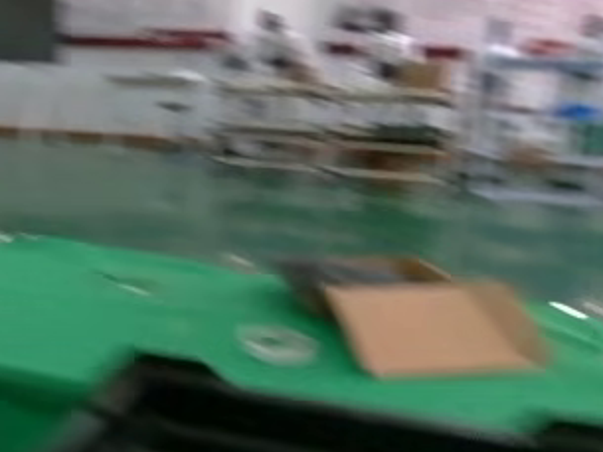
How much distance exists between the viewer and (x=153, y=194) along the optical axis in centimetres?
563.8

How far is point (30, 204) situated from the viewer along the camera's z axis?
5.106m

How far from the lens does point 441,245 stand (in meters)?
4.700

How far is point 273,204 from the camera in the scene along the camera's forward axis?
550.3 centimetres

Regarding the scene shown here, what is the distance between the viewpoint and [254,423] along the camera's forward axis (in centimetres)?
51.6

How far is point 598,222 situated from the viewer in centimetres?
572.2

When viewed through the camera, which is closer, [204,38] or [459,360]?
[459,360]

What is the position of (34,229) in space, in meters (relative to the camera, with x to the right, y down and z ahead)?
(-1.575, 0.022, 4.427)

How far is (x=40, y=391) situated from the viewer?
0.937 meters

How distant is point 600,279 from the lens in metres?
4.332

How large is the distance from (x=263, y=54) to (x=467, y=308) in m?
5.361

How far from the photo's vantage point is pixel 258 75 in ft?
20.527

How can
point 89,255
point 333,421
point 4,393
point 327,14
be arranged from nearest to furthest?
1. point 333,421
2. point 4,393
3. point 89,255
4. point 327,14

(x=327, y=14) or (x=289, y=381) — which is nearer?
(x=289, y=381)

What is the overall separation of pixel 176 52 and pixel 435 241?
334.8 cm

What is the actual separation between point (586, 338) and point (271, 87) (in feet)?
17.036

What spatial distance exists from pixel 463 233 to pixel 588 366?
4066mm

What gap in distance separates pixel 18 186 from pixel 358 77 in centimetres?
271.7

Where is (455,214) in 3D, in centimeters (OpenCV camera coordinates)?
(105.6, -7.9, 559.3)

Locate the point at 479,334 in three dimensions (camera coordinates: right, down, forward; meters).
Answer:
(0.233, 0.145, 1.064)

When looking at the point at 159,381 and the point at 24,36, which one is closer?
the point at 159,381

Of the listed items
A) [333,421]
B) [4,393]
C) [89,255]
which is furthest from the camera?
[89,255]

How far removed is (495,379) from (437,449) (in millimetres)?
531
